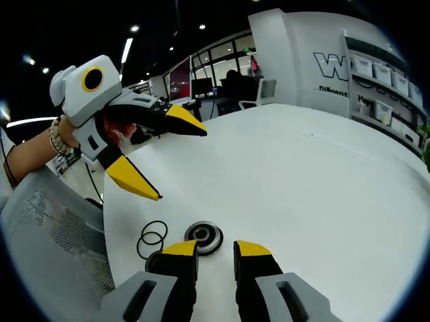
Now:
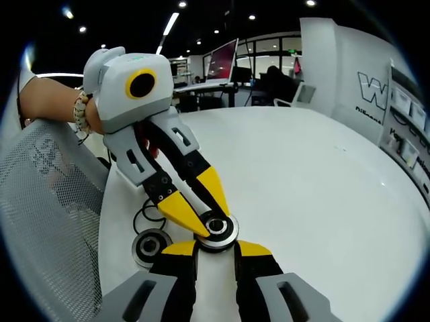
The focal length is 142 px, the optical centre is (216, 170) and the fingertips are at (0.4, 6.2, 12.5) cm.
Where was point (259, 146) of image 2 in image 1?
[229, 155]
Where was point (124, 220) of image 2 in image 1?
[128, 248]
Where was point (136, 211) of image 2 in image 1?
[136, 240]
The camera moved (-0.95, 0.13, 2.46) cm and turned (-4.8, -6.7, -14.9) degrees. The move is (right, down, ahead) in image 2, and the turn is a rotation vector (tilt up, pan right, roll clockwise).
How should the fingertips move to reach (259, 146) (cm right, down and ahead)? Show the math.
Same point in image 1: (229, 155)
Lens distortion: small
Without the rotation = (229, 155) rotated by (4.8, 6.7, 14.9) degrees = (251, 149)
Shift in x = 251 - 259 = -8 px, too small to triangulate
Estimated depth ≈ 29.3 cm
Right of the camera ≈ 9.1 cm
Down from the camera ≈ -5.2 cm
From the fingertips = (right, down, depth) - fingertips = (9.1, -5.2, 29.3) - (0.4, 6.2, 12.5) = (8.7, -11.4, 16.8) cm
Between the fingers? no
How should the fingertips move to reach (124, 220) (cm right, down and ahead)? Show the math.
Same point in image 1: (128, 248)
Lens distortion: too large to triangulate
Estimated depth ≈ 14.3 cm
Right of the camera ≈ -11.5 cm
Down from the camera ≈ 6.2 cm
From the fingertips = (right, down, depth) - fingertips = (-11.5, 6.2, 14.3) - (0.4, 6.2, 12.5) = (-11.9, 0.0, 1.8) cm
Between the fingers? no
